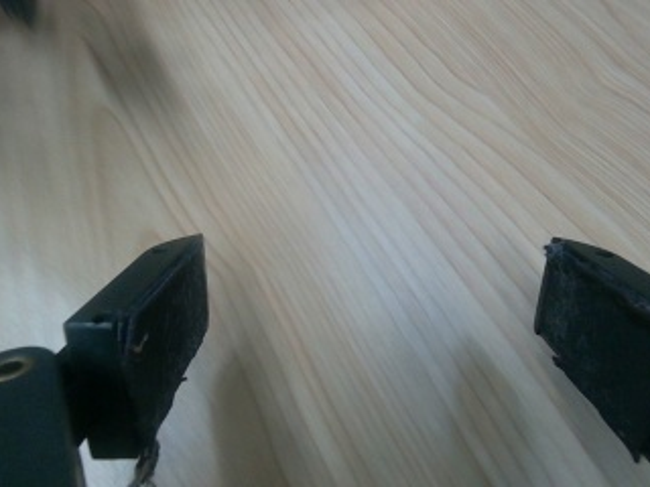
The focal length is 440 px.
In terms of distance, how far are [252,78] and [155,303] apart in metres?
0.12

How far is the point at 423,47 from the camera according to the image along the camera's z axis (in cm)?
17.9

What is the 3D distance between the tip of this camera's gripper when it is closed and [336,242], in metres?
0.02

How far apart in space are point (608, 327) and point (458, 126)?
0.328 ft

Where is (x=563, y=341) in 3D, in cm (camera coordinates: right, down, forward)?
(4.7, 2.0, 8.7)

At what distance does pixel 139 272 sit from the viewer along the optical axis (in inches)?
2.97

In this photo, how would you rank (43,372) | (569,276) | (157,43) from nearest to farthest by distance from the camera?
(43,372) < (569,276) < (157,43)

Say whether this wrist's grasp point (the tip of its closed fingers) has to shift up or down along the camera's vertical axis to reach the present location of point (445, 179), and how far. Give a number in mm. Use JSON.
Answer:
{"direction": "up", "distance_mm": 29}

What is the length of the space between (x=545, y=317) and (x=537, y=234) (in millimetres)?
47

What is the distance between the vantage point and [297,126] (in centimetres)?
15.3

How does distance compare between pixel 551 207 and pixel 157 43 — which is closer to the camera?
pixel 551 207

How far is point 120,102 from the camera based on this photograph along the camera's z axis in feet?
0.51

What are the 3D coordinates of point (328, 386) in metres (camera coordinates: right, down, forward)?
(0.001, 0.035, 0.108)

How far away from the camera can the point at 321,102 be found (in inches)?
6.29

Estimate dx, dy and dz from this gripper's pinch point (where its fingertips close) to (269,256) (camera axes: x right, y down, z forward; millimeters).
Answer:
(-25, -5, 14)

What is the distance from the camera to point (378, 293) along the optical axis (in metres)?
0.12

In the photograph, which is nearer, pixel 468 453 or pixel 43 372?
pixel 43 372

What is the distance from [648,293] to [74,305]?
0.13m

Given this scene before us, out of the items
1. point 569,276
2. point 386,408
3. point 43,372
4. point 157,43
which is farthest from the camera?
point 157,43

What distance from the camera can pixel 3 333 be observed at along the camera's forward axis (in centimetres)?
11.0

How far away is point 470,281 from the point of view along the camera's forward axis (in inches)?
4.90

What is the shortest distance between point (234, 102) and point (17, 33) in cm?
9.5

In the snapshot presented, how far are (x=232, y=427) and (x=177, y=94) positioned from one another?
117 mm

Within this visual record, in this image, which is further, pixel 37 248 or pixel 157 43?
pixel 157 43

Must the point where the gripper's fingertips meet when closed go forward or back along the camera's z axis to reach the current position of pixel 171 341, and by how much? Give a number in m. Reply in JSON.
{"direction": "back", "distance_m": 0.035}

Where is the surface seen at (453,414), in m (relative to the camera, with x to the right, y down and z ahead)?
(0.031, 0.041, 0.105)

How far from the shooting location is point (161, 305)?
0.07 metres
